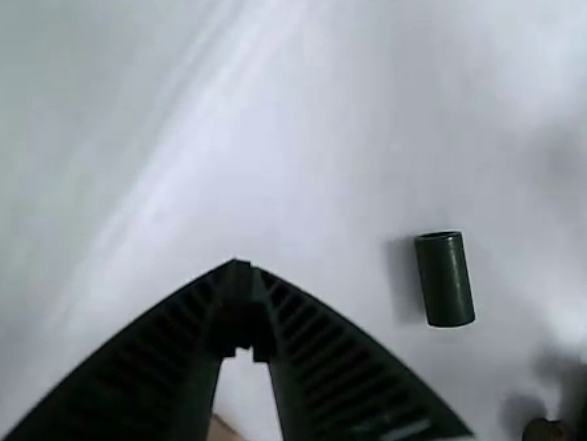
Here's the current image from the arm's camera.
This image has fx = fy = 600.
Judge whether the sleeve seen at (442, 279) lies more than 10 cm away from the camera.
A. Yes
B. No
A
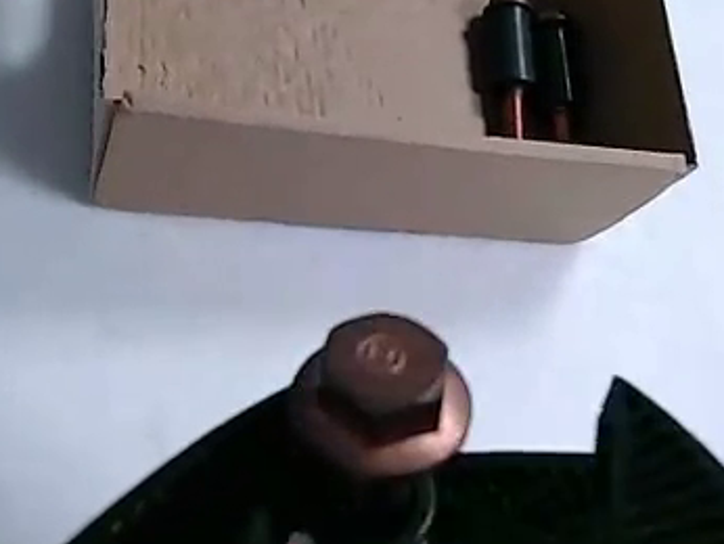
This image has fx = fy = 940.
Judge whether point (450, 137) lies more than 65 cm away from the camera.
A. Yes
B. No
B
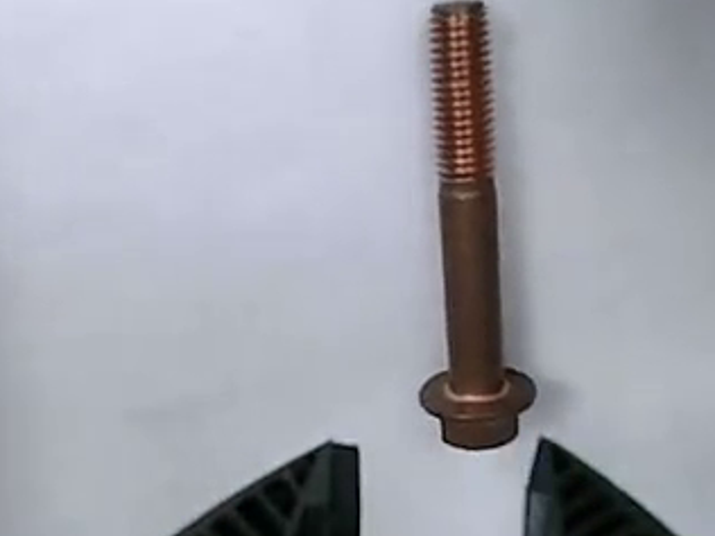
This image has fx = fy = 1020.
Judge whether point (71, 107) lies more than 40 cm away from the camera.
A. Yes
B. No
B
